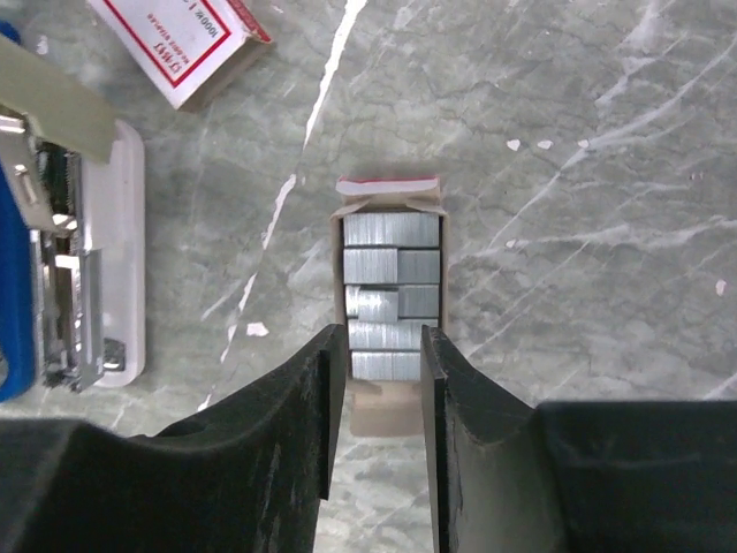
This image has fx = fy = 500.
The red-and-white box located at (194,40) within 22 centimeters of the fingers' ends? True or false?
True
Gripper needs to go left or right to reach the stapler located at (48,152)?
Left, judging by the image.
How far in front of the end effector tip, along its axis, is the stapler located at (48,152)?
Close to 46 millimeters.
